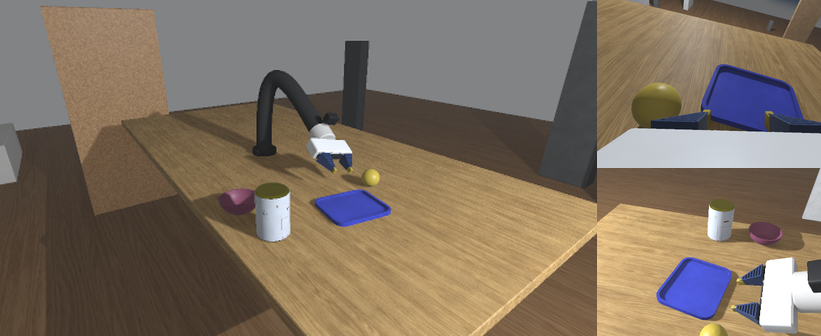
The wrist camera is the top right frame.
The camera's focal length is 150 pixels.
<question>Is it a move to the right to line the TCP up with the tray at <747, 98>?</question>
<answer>yes</answer>
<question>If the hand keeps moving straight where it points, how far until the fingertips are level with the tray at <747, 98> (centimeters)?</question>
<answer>10.6</answer>
